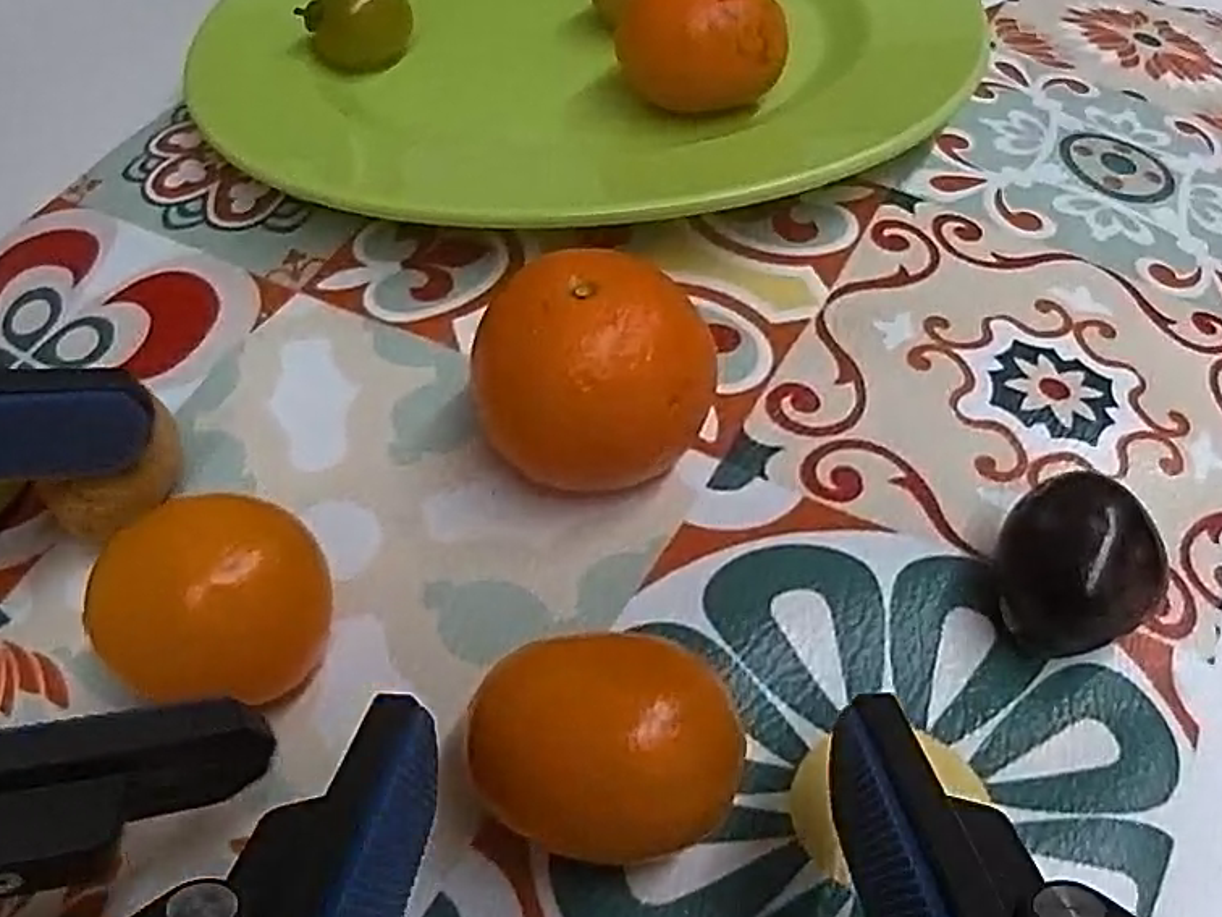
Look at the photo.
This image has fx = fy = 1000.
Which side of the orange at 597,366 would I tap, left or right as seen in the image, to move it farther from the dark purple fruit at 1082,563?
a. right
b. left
a. right

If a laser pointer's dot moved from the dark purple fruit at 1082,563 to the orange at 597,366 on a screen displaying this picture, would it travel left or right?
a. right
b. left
b. left

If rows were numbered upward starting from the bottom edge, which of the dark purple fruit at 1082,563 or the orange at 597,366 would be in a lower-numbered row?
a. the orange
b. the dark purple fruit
b. the dark purple fruit

